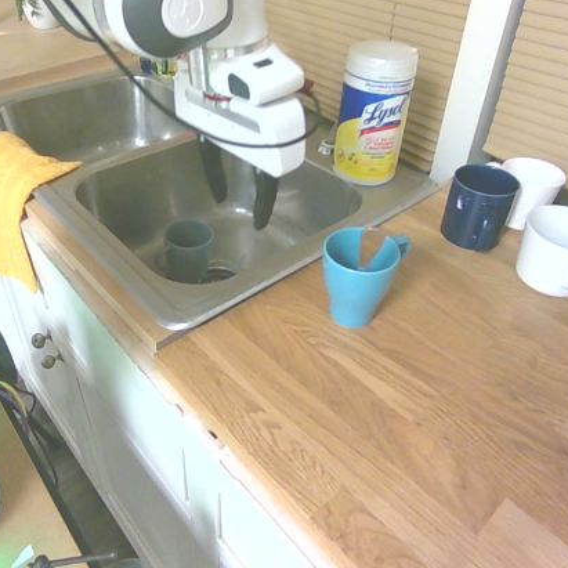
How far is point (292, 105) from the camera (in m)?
0.54
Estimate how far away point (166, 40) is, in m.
0.46
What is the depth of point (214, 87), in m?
0.55
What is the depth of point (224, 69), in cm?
53.1
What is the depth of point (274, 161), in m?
0.55
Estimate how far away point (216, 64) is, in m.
0.53
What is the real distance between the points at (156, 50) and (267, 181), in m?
0.20
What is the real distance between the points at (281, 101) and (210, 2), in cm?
11.9
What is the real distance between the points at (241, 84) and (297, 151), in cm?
9.0
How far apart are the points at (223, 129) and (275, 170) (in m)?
0.09
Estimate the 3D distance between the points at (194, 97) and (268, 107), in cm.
14.1
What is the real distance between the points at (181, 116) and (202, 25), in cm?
21.3
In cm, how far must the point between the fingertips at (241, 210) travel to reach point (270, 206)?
5.9
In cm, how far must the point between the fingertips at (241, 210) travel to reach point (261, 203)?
6.7
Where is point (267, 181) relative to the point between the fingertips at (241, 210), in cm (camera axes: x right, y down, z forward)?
2.8, -2.9, -8.1
